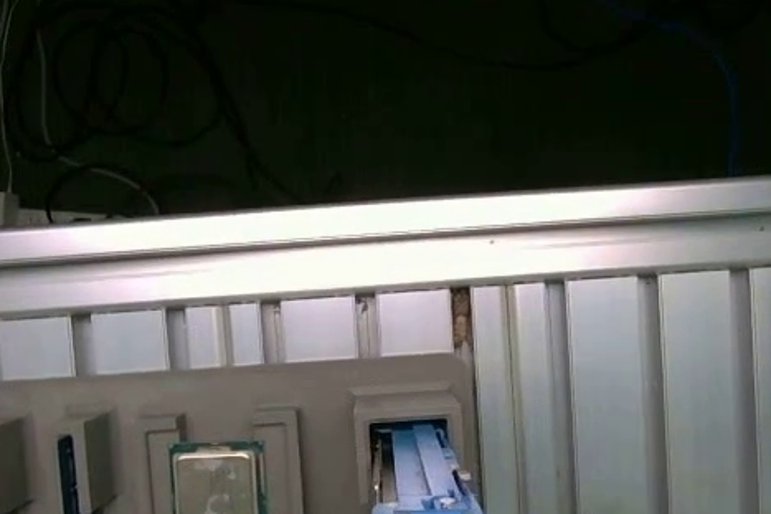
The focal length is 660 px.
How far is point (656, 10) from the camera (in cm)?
109.7
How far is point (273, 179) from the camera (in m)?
1.095
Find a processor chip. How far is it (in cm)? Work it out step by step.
Location: (217, 480)
Opposite edges: (174, 490), (261, 486)
Size in the image = √((261 − 174)² + (490 − 486)²) = 87 px
Physical size ≈ 3.5 cm
Depth = focal length × physical size ÷ size in the image = 660 × 3.5 ÷ 87 = 26.6 cm
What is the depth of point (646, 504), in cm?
28.0
